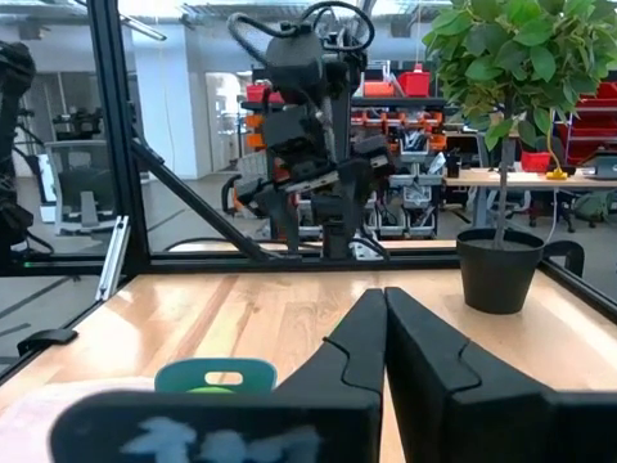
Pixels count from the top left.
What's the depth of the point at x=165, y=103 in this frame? 4.87 meters
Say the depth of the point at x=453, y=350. 0.07 meters
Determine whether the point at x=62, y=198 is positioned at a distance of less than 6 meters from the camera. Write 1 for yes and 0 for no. 1
